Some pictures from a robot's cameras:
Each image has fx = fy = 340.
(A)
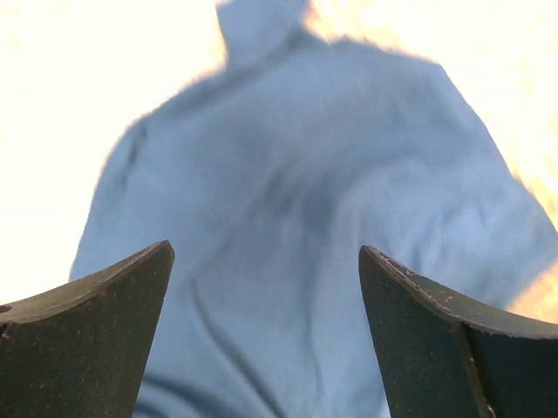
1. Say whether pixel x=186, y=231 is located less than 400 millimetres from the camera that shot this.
yes
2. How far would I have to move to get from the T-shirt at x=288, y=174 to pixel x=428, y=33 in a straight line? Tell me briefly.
Looks like 164 millimetres.
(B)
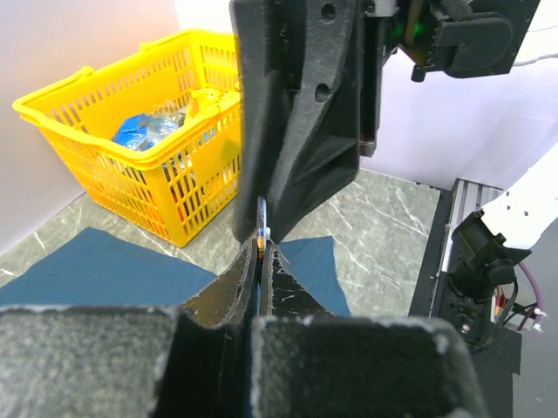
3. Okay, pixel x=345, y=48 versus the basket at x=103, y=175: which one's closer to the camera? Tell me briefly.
Looks like pixel x=345, y=48.
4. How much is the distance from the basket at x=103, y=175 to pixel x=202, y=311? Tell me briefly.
573 millimetres
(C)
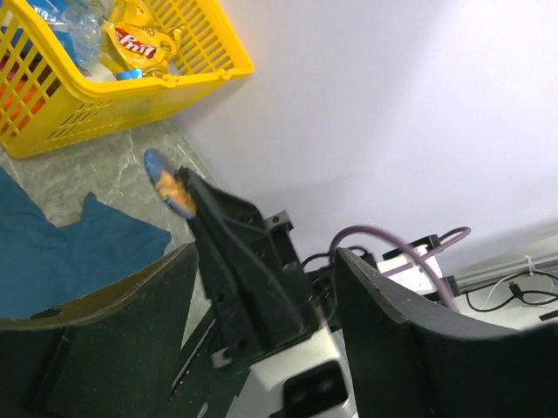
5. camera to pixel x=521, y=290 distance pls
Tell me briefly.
Estimated at 665 millimetres.
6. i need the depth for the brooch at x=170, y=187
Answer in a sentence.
It's 182 millimetres away.
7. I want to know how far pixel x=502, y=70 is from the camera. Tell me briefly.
624 millimetres or so.
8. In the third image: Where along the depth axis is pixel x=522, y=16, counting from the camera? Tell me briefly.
579 millimetres or so.
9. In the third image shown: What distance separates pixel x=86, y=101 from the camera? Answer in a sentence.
That's 374 millimetres.
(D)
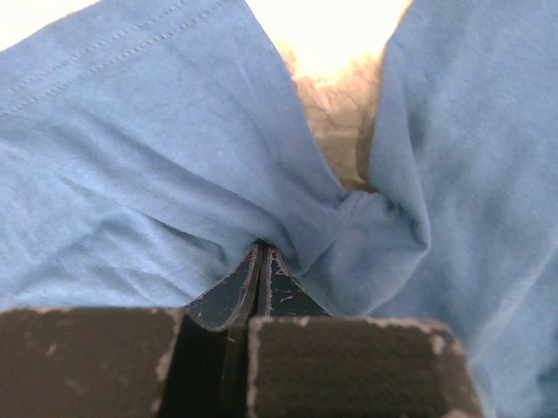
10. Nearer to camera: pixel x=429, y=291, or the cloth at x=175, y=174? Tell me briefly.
The cloth at x=175, y=174, by the look of it.
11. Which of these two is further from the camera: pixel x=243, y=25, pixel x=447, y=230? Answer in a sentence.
Pixel x=447, y=230, it's more distant.
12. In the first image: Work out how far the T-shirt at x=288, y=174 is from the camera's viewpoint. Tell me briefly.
Around 268 millimetres.
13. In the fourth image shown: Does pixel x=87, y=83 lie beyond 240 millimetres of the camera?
no
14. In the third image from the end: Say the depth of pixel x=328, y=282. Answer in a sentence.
The camera is 574 millimetres from pixel x=328, y=282.
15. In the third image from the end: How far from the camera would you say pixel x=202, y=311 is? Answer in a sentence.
I'd say 77 millimetres.
